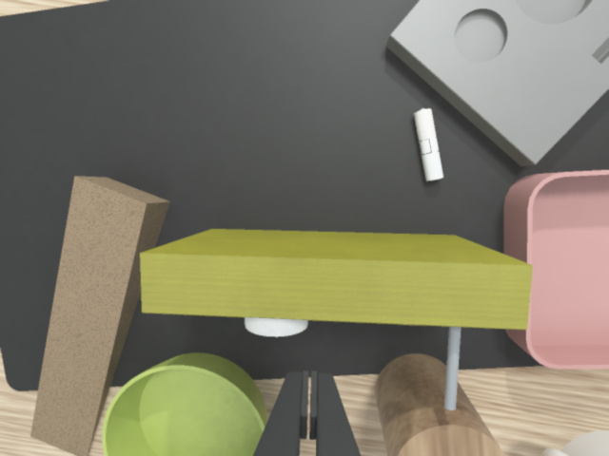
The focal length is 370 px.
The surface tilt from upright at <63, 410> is 81°.
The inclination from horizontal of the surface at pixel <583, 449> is 90°.
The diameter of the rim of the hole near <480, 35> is 1.2 inches.
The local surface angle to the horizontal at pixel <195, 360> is 78°.
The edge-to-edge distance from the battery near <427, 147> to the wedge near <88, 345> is 6.8 inches.
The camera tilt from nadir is 8°.
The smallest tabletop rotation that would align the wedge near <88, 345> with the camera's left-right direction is 69°.
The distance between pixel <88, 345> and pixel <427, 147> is 10.4 inches.
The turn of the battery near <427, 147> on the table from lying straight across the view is 78°.
